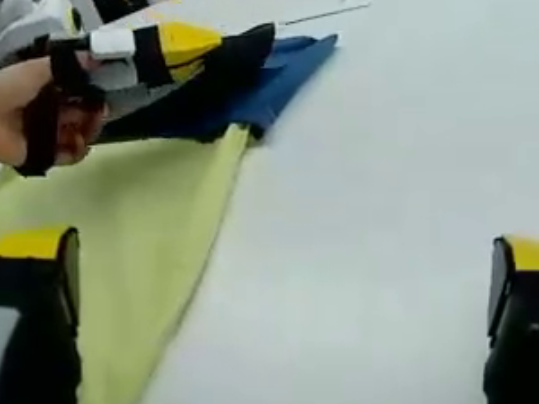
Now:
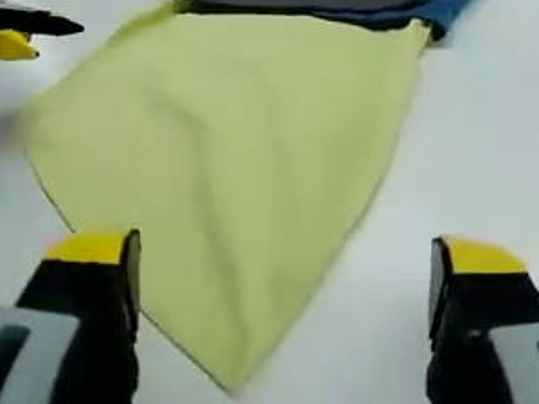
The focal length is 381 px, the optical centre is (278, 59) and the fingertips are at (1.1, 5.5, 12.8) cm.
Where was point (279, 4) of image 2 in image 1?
[118, 133]
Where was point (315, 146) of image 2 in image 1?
[141, 262]
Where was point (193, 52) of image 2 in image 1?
[55, 188]
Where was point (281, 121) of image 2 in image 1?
[116, 243]
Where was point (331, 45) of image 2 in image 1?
[162, 164]
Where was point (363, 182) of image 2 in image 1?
[180, 290]
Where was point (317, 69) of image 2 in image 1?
[148, 189]
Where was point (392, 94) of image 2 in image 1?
[209, 204]
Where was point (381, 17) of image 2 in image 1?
[207, 128]
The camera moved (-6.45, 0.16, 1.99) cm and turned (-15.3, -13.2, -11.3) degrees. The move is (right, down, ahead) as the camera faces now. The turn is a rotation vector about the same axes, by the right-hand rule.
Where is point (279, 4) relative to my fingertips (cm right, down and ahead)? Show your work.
Match in image 1: (118, 133)
Lens distortion: too large to triangulate
Depth by eye: about 35.1 cm
Right of the camera = (x - centre x) * depth / focal length = (279 - 278) * 35.1 / 381 = 0.1 cm
Down from the camera = (y - centre y) * depth / focal length = (4 - 59) * 35.1 / 381 = -5.1 cm
Offset = (right, down, depth) - fingertips = (0.1, -5.1, 35.1) - (1.1, 5.5, 12.8) = (-1.0, -10.6, 22.3) cm
Between the fingers? no
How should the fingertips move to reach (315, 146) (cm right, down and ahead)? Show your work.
Match in image 1: (141, 262)
Lens distortion: too large to triangulate
Depth by eye: about 19.5 cm
Right of the camera = (x - centre x) * depth / focal length = (315 - 278) * 19.5 / 381 = 1.9 cm
Down from the camera = (y - centre y) * depth / focal length = (146 - 59) * 19.5 / 381 = 4.5 cm
Offset = (right, down, depth) - fingertips = (1.9, 4.5, 19.5) - (1.1, 5.5, 12.8) = (0.8, -1.0, 6.7) cm
Between the fingers? no
